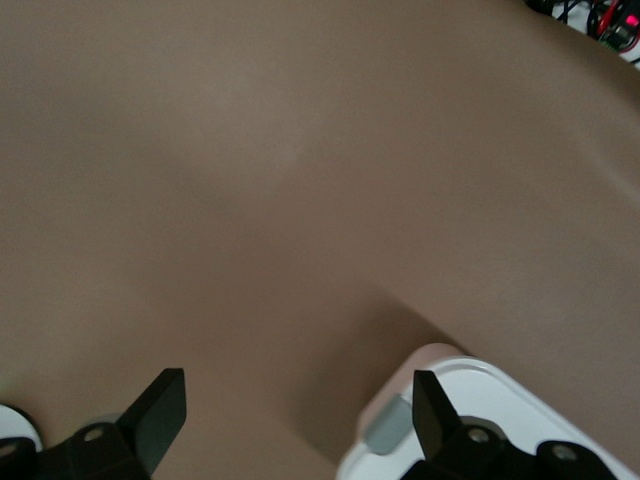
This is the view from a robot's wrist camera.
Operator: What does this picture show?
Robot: Black gripper fingers reach in from the bottom over a smooth brown surface, with a white rounded object at the lower right and some dark and red wires in the top right corner.
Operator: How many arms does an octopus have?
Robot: Eight arms
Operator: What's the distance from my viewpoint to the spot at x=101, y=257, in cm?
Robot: 58.5
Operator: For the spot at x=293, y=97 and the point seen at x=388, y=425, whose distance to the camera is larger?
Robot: spot at x=293, y=97
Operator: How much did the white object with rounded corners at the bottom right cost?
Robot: Can't tell from the photo
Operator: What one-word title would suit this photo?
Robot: Gripper
